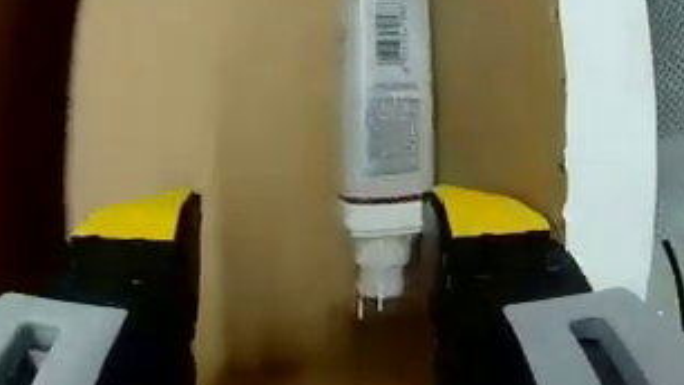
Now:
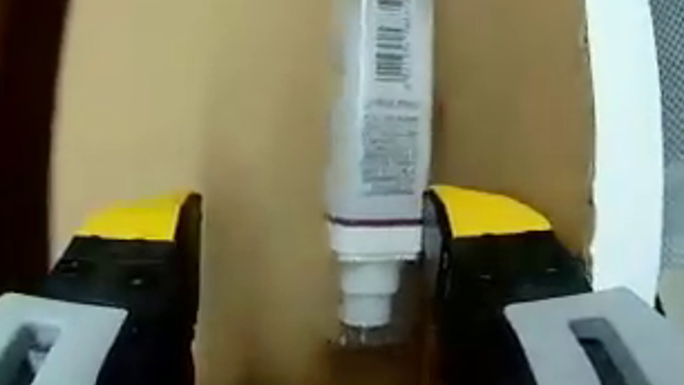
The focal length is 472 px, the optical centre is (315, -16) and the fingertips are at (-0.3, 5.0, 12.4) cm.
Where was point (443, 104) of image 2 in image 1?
[440, 84]
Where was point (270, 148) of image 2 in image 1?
[279, 129]
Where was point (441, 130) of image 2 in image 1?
[439, 109]
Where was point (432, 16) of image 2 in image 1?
[427, 2]
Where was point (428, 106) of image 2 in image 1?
[426, 87]
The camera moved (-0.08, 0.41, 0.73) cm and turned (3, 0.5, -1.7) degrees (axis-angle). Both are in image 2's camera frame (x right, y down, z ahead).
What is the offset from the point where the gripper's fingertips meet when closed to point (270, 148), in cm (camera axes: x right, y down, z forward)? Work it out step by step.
Match in image 1: (279, 129)
Lens distortion: small
Without the rotation = (279, 129) rotated by (-3, -0.5, 1.7) degrees = (269, 155)
Disparity in y = 155 - 148 = 7 px, too small to triangulate
Depth by eye ≈ 14.5 cm
Right of the camera ≈ -1.4 cm
Down from the camera ≈ 5.3 cm
Offset = (right, down, depth) - fingertips = (-1.4, 5.3, 14.5) - (-0.3, 5.0, 12.4) = (-1.1, 0.3, 2.1) cm
Is that point where the fingertips would close? no
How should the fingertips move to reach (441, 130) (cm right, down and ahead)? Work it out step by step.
Match in image 1: (439, 109)
Lens distortion: small
Without the rotation = (439, 109) rotated by (-3, -0.5, 1.7) degrees = (432, 139)
Disparity in x = 432 - 441 = -9 px, too small to triangulate
Depth by eye ≈ 13.8 cm
Right of the camera ≈ 3.9 cm
Down from the camera ≈ 4.6 cm
Offset = (right, down, depth) - fingertips = (3.9, 4.6, 13.8) - (-0.3, 5.0, 12.4) = (4.2, -0.4, 1.4) cm
Is that point where the fingertips would close? maybe
